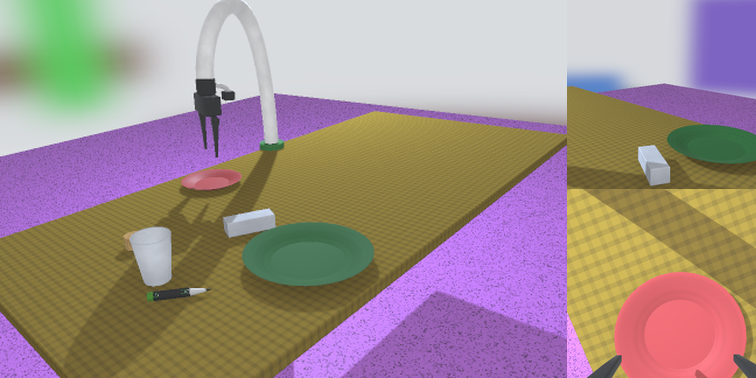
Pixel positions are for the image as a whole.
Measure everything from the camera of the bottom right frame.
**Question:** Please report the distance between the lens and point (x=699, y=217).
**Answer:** 23 cm

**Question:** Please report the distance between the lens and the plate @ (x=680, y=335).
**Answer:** 23 cm

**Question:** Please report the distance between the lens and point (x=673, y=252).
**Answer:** 23 cm

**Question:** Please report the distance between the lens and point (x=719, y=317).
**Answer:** 23 cm

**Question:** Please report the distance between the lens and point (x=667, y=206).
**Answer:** 23 cm

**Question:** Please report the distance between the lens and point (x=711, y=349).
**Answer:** 23 cm

